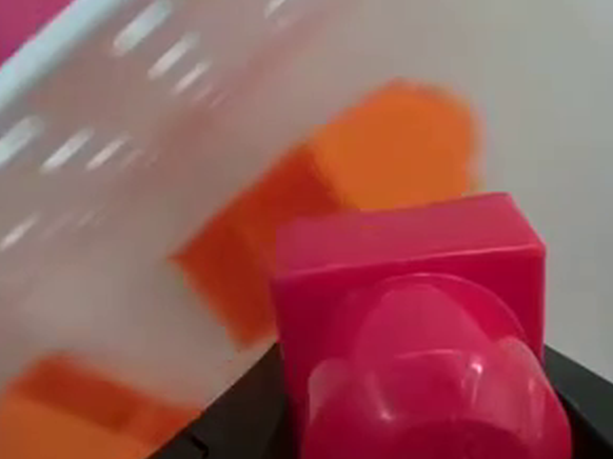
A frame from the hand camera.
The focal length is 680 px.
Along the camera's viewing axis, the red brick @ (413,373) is 7cm out.
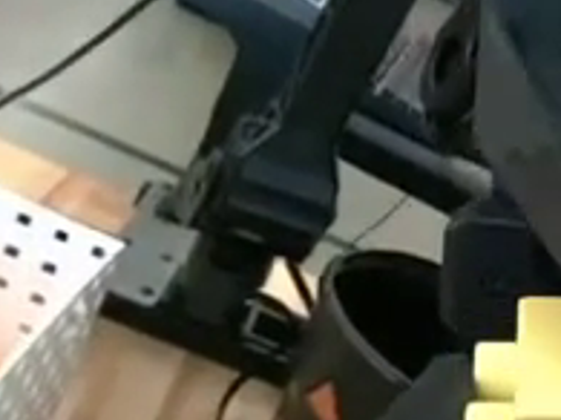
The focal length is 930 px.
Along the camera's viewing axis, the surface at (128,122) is 301cm out.
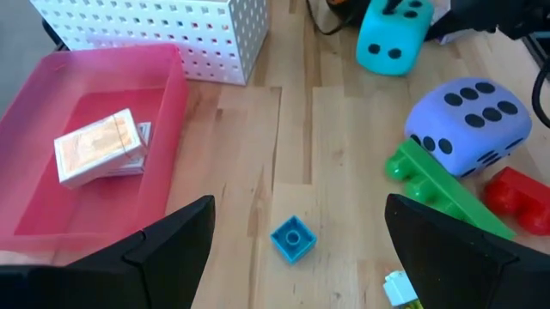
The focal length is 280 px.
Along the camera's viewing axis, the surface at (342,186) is 31cm out.
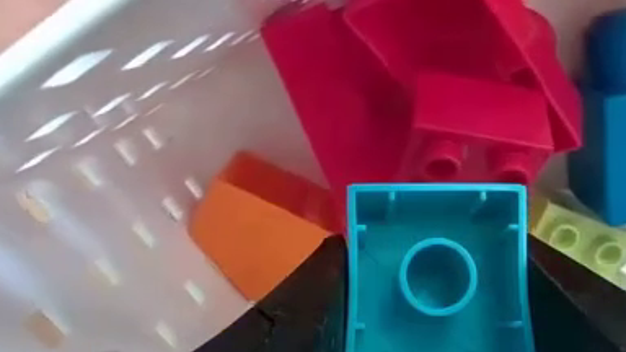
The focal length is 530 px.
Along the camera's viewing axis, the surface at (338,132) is 14cm out.
